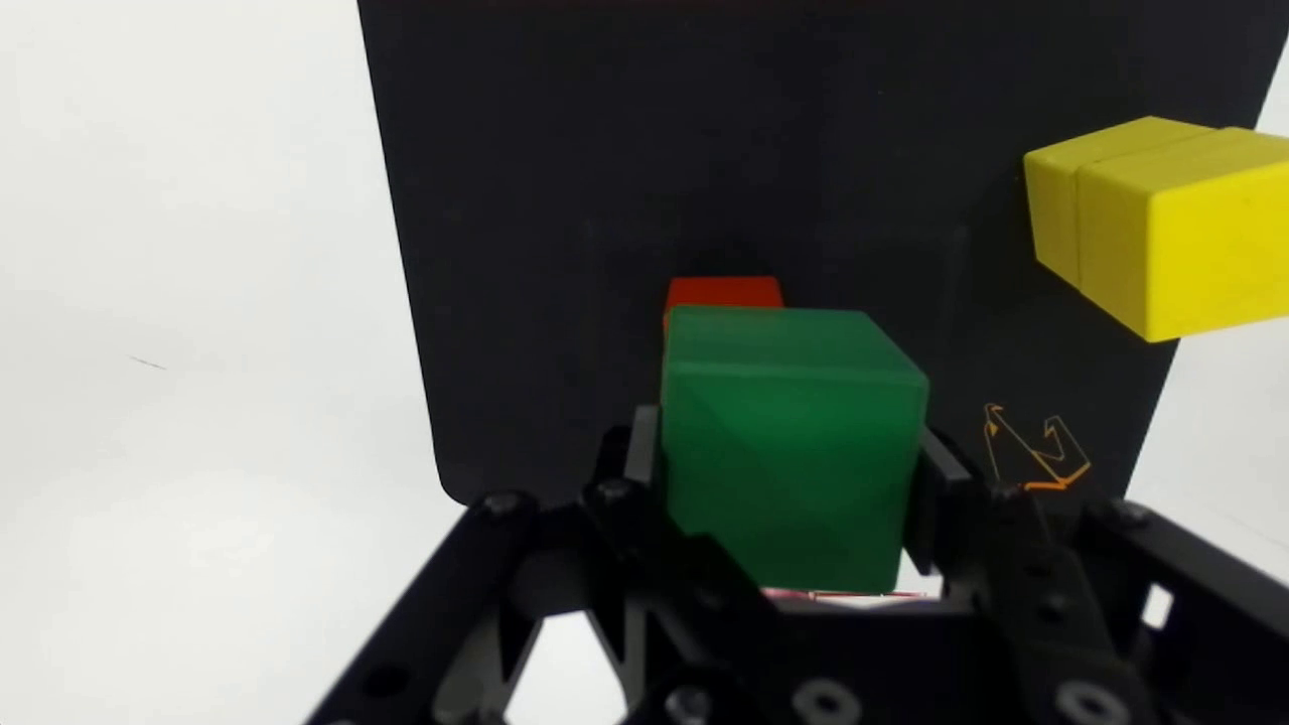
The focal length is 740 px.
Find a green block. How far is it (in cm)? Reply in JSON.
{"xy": [794, 389], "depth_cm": 14.7}
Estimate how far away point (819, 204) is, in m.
0.334
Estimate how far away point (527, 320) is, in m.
0.377
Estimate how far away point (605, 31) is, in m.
0.311
